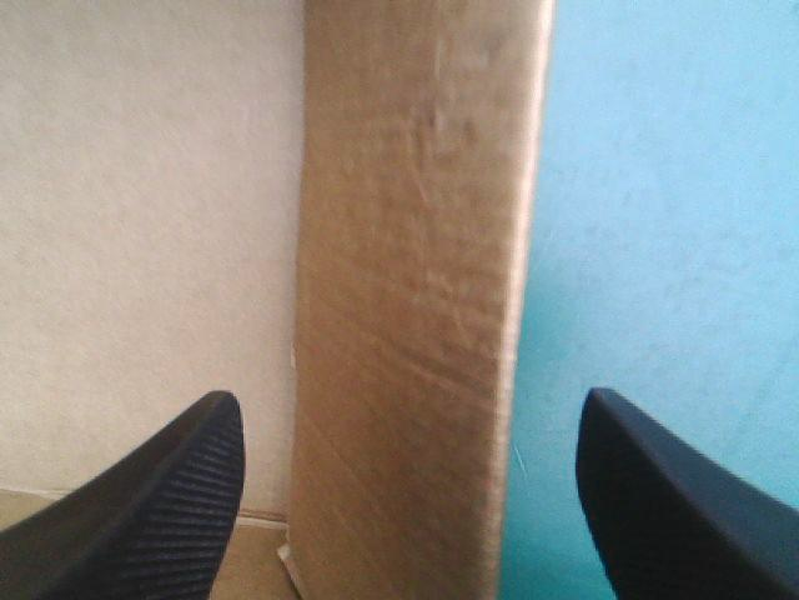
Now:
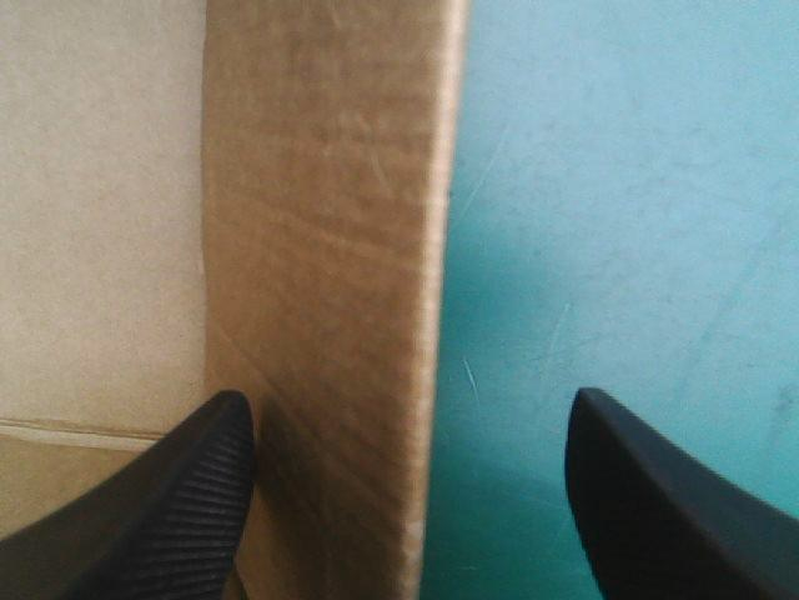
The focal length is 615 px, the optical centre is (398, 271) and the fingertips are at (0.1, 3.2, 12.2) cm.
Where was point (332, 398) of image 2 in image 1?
[418, 502]
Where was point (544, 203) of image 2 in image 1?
[588, 300]
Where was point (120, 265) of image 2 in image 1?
[208, 356]
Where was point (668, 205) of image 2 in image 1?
[703, 304]
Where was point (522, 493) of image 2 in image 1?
[570, 574]
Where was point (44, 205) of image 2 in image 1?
[144, 302]
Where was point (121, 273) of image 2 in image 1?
[209, 362]
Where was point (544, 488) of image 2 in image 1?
[591, 570]
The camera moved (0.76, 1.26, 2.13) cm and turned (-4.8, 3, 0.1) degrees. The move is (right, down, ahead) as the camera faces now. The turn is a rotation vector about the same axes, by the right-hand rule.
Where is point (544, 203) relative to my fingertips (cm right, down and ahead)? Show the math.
Match in image 1: (588, 300)
Lens distortion: small
Corrected for the turn = (588, 300) rotated by (4.8, -3, -0.1) degrees = (553, 248)
Shift in y = 248 - 203 = 45 px
Pixels from centre = 248 - 271 = -23 px
Depth = (focal length * move down - pixels from centre * move ahead) / shift = (615 * 1.26 - (-23) * 2.13) / 45 = (774.9 - (-48.99)) / 45 = 823.89 / 45 = 18.3 cm
Right of the camera = (x - centre x) * depth / focal length = (544 - 398) * 18.3 / 615 = 4.3 cm
Down from the camera = (y - centre y) * depth / focal length = (203 - 271) * 18.3 / 615 = -2.0 cm
From the fingertips = (right, down, depth) - fingertips = (4.3, -2.0, 18.3) - (0.1, 3.2, 12.2) = (4.2, -5.2, 6.1) cm
Between the fingers? no
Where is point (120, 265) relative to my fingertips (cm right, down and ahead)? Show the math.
Match in image 1: (208, 356)
Lens distortion: small
Corrected for the turn = (208, 356) rotated by (4.8, -3, -0.1) degrees = (174, 305)
Shift in x = 174 - 120 = 54 px
Pixels from centre = 174 - 398 = -224 px
Depth = (focal length * move right - pixels from centre * move ahead) / shift = (615 * 0.76 - (-224) * 2.13) / 54 = (467.4 - (-477.12)) / 54 = 944.52 / 54 = 17.5 cm
Right of the camera = (x - centre x) * depth / focal length = (120 - 398) * 17.5 / 615 = -7.9 cm
Down from the camera = (y - centre y) * depth / focal length = (265 - 271) * 17.5 / 615 = -0.2 cm
From the fingertips = (right, down, depth) - fingertips = (-7.9, -0.2, 17.5) - (0.1, 3.2, 12.2) = (-8.0, -3.4, 5.3) cm
Between the fingers? no
